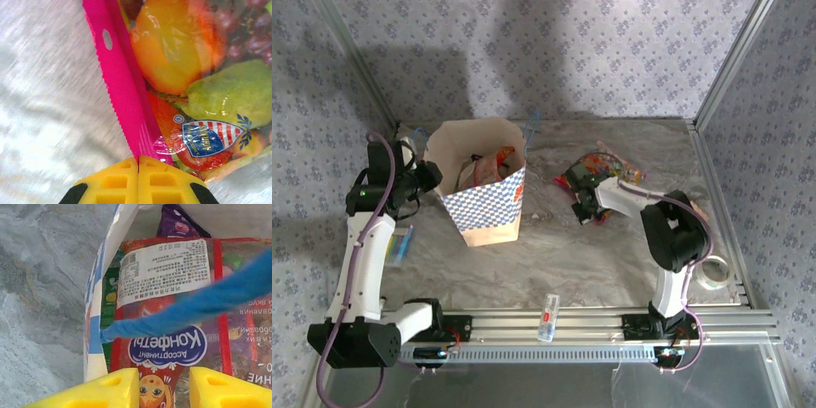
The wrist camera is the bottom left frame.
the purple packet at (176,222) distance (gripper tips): 26.5 cm
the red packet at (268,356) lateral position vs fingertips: 8.1 cm right
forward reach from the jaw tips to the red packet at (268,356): 9.5 cm
